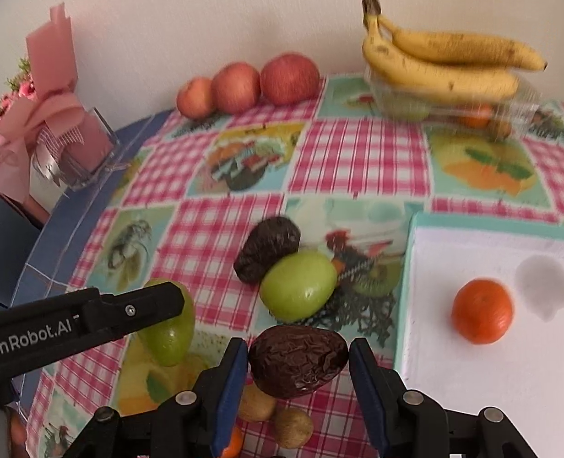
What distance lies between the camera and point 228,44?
1.240 feet

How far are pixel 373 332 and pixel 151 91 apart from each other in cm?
57.1

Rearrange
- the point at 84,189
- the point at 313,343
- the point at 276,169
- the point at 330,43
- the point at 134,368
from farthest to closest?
1. the point at 84,189
2. the point at 330,43
3. the point at 276,169
4. the point at 134,368
5. the point at 313,343

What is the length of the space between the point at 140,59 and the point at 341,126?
417 mm

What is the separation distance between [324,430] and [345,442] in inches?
0.60

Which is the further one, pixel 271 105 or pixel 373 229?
pixel 271 105

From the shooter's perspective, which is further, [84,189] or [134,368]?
[84,189]

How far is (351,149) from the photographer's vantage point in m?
0.257

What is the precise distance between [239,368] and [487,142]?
0.961 ft

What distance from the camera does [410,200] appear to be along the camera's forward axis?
8.03 inches

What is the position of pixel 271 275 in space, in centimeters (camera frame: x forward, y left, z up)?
(17.1, 0.6, -2.8)

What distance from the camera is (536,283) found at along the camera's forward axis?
0.134 metres

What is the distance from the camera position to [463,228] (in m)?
0.161

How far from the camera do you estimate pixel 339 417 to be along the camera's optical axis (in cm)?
13.7

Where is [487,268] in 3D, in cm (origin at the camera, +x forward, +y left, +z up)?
(15.4, -14.1, -2.2)

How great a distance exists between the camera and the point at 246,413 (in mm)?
136

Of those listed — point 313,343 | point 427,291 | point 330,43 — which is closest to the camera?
point 313,343

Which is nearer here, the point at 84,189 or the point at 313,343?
the point at 313,343

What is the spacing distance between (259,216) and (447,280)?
0.160m

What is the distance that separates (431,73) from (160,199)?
0.317m

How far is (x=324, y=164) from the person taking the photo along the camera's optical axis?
0.254 m

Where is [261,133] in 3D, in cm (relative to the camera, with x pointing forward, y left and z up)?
(32.1, 2.5, 11.5)

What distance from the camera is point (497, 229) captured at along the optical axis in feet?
0.493
